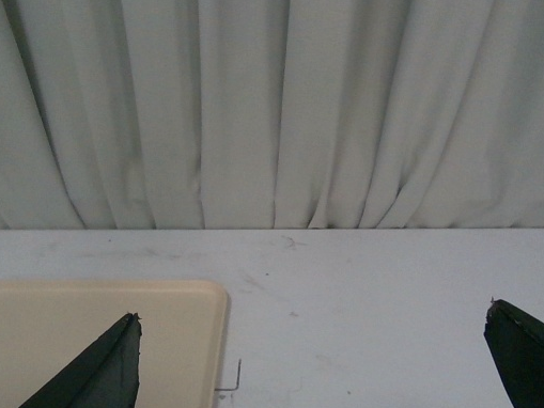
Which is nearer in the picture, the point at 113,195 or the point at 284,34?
the point at 284,34

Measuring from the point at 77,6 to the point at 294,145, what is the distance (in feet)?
0.909

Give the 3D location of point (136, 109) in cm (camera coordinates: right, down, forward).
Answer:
(-16.4, -11.4, 51.2)

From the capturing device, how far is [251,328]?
453mm

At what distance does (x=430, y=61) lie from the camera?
18.56 inches

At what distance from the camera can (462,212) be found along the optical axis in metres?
0.610

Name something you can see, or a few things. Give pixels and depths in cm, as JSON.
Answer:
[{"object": "curtain", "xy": [261, 88], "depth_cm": 49.7}]

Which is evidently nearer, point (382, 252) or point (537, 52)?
point (537, 52)

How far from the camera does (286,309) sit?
1.580 feet

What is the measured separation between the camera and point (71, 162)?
21.81 inches

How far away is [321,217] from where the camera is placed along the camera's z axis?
60.9 centimetres

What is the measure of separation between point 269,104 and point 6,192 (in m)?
0.381

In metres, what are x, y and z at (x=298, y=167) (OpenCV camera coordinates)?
(0.034, -0.047, 0.548)

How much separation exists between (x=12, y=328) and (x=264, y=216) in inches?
13.30

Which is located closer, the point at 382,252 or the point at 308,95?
the point at 308,95

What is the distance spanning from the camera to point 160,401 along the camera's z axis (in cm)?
37.0

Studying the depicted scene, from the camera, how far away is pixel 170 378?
0.391m

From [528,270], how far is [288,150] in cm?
34.8
